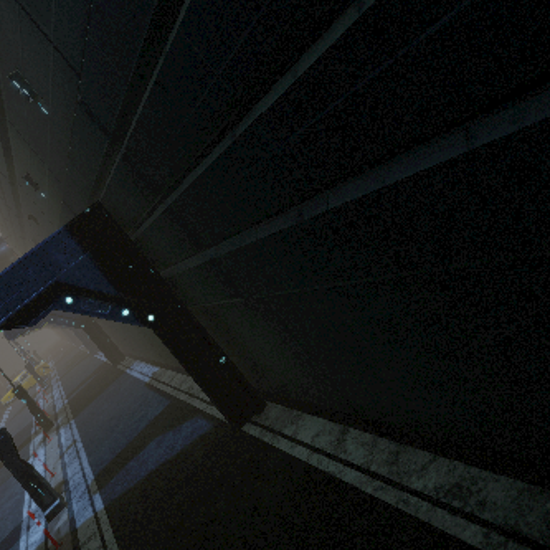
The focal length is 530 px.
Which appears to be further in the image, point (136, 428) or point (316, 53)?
point (136, 428)

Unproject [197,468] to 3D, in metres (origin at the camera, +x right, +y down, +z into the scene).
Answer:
(-1.49, 3.44, 10.21)

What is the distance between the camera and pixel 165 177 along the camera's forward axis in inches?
247

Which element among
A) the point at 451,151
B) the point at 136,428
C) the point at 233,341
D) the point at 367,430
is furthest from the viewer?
the point at 136,428

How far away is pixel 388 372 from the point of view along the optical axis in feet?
20.1

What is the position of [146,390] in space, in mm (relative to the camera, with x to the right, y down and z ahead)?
(-4379, 3732, 17983)

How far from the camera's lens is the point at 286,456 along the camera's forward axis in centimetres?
841

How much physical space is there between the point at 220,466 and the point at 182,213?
4.95 m

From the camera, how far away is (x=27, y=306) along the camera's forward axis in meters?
8.78

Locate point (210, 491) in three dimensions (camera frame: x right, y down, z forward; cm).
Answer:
(-111, 341, 914)

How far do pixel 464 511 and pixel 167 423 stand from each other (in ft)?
30.5

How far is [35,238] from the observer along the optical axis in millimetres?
24719

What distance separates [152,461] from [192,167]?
8.18 metres

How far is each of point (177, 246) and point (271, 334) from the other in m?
1.92

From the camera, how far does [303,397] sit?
9198mm

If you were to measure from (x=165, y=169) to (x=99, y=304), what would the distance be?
13.9ft

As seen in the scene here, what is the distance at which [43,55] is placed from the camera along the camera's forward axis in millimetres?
7002

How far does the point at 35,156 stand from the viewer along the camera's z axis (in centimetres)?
1206

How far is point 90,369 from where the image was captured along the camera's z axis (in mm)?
32964

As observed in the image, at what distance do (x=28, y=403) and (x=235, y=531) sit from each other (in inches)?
772

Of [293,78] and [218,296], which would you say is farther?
[218,296]

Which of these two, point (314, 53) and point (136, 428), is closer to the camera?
point (314, 53)

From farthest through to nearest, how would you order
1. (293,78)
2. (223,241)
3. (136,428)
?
(136,428) → (223,241) → (293,78)
